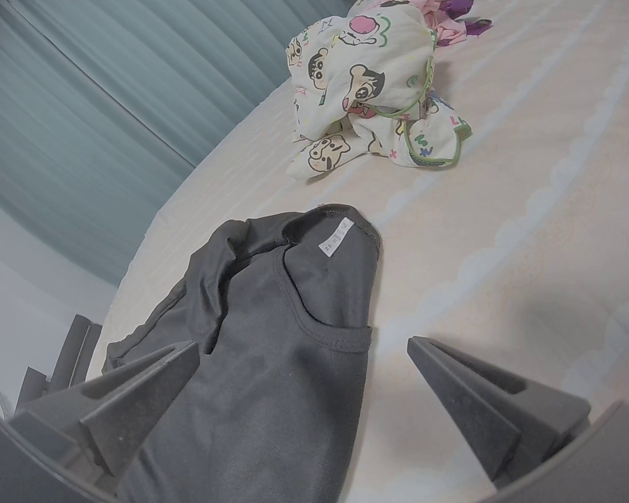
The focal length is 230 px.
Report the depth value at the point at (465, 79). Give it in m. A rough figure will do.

0.19m.

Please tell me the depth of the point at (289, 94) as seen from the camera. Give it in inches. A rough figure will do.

26in.

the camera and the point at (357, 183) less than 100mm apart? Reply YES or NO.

NO.

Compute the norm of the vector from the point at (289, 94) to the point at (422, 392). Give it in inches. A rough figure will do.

33in.

